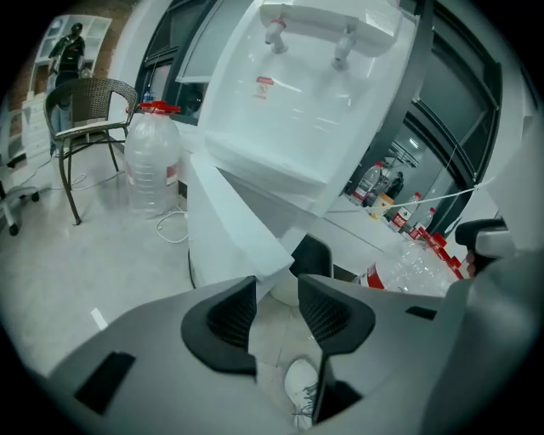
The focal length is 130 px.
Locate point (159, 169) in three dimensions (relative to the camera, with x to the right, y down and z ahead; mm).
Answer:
(-494, -202, 430)

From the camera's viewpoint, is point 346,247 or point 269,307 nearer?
point 269,307

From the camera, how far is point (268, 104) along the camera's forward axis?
183 mm

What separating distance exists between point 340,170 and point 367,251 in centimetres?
52.7

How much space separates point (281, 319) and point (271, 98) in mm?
632

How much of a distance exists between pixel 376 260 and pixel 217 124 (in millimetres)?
783

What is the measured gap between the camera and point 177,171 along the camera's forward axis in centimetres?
55.2

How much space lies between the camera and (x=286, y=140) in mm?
204

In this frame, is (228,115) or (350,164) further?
(228,115)

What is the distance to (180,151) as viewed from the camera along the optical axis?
557mm

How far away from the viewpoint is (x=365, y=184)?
19.36 inches

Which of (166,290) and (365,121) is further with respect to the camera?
(166,290)

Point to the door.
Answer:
(225, 221)

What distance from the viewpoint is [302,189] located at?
0.201 metres

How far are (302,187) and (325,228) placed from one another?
38.5 centimetres

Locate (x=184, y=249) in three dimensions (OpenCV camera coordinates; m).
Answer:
(-0.373, 0.142, 0.471)

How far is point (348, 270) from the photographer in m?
0.570

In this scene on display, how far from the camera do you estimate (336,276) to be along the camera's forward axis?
596mm
